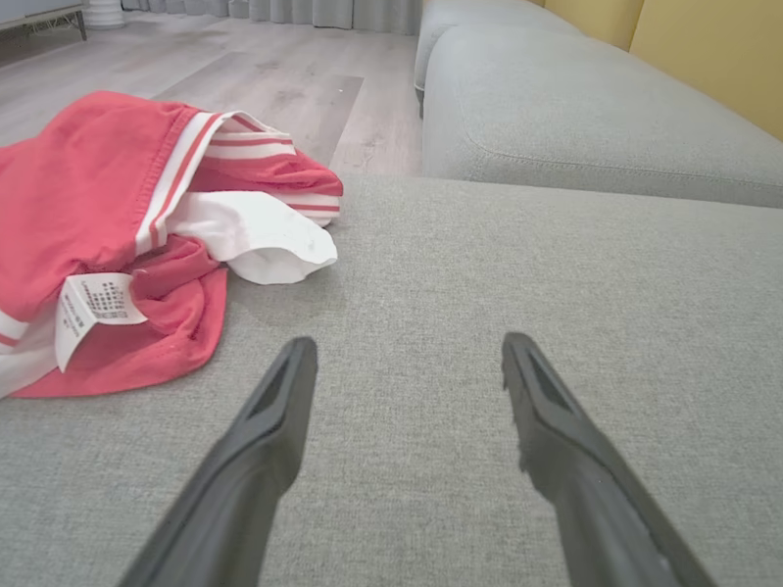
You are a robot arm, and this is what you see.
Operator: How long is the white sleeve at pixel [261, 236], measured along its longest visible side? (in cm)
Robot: 8.0 cm
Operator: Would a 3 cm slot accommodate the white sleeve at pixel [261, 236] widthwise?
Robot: nope
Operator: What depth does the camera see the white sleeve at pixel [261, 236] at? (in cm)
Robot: 24.5 cm
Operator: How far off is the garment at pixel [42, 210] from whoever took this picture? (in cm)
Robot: 22.4 cm
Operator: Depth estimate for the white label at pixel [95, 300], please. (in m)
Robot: 0.203 m
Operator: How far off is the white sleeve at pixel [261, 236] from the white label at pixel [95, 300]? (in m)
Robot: 0.080 m
